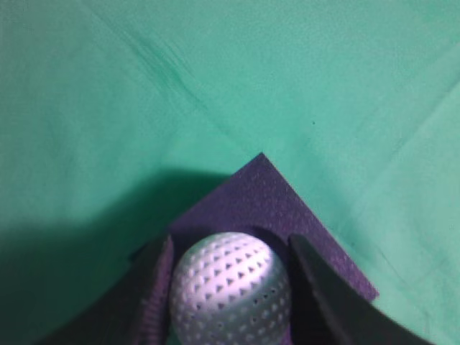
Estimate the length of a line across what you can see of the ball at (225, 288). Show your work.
Physical span ≈ 3.4 cm
Edge pixels: (171, 288), (290, 288)
Apparent span = 290 − 171 = 119 px
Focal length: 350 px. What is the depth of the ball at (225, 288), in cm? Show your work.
Distance = focal length × physical span / apparent span = 350 × 3.4 / 119 = 10.0 cm
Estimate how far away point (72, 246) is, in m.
0.259
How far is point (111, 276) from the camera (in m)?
0.250
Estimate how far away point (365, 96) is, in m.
0.260
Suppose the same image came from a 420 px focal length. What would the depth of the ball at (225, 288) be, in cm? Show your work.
Distance = focal length × physical span / apparent span = 420 × 3.4 / 119 = 12.0 cm
